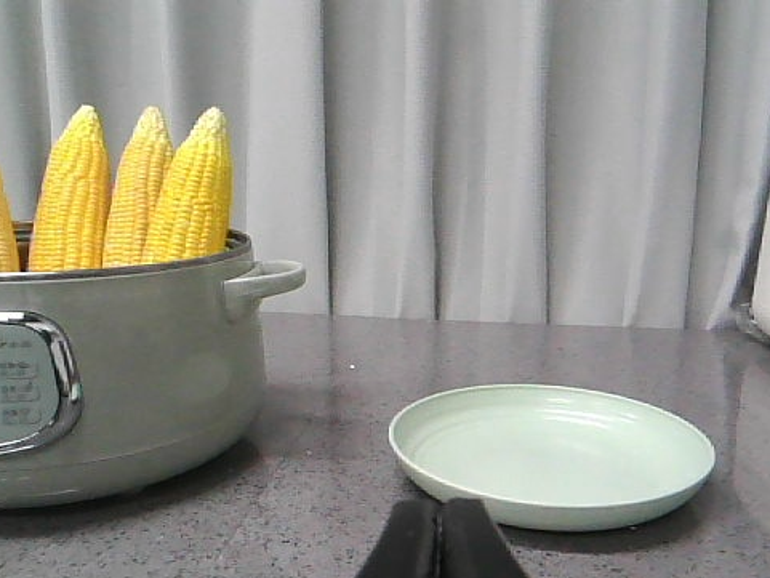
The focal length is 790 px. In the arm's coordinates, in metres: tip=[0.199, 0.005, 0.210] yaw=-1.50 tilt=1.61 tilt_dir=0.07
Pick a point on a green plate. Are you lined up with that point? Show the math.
Green plate: at (551, 452)
Going straight down, the gripper lands: below the image
Offset right in the image ≈ 0.080 m
Offset up in the image ≈ 0.367 m
Image right, in the arm's axes = (cos(yaw), sin(yaw)) = (cos(-1.50), sin(-1.50)) = (0.071, -0.997)
Image up, in the arm's axes = (-sin(yaw), cos(yaw)) = (0.997, 0.071)
Move = offset right × image right + offset up × image up = 0.080 × (0.071, -0.997) + 0.367 × (0.997, 0.071) = (0.372, -0.054) m
New position = tip + move = (0.199, 0.005) + (0.372, -0.054) = (0.571, -0.049) m
Length of the move = √(0.372² + (-0.054)²) = 0.376 m
Lined up (within 0.02 m)? 0.376 ≥ 0.02, so no
